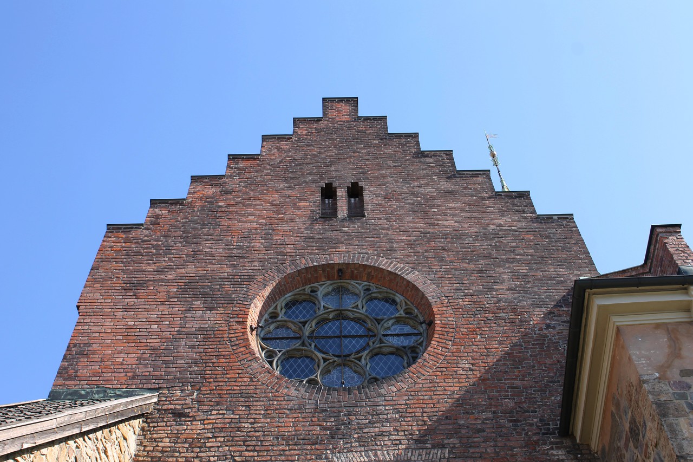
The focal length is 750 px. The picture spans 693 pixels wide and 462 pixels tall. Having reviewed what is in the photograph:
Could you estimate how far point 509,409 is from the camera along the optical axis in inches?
369

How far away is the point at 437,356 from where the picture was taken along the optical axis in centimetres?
1020

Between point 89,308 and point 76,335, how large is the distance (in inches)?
21.2

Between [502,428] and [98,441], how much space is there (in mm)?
4700

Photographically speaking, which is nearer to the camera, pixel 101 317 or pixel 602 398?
pixel 602 398

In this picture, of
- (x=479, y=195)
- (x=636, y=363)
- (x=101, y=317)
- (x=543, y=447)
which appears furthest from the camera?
(x=479, y=195)

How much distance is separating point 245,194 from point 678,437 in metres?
8.39

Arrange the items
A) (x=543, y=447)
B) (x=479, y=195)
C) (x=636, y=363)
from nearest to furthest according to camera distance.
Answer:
(x=636, y=363) → (x=543, y=447) → (x=479, y=195)

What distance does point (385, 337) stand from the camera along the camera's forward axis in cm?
1110

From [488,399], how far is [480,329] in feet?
4.34

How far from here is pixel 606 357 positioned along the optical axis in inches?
324

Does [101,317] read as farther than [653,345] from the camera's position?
Yes

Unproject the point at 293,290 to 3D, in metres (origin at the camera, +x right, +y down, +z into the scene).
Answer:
(-0.83, 0.93, 11.75)

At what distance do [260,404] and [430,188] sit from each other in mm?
5523

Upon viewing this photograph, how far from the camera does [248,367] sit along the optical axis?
10086 millimetres

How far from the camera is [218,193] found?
13.2m

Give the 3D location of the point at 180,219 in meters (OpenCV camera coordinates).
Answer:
(-2.81, -0.20, 12.70)

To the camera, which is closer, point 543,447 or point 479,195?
point 543,447

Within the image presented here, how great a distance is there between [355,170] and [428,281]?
11.0 ft

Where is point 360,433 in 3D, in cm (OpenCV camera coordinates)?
(17, 246, 912)

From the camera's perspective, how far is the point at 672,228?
1042cm

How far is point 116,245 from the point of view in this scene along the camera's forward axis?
12164mm

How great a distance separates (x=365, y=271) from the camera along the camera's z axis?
466 inches
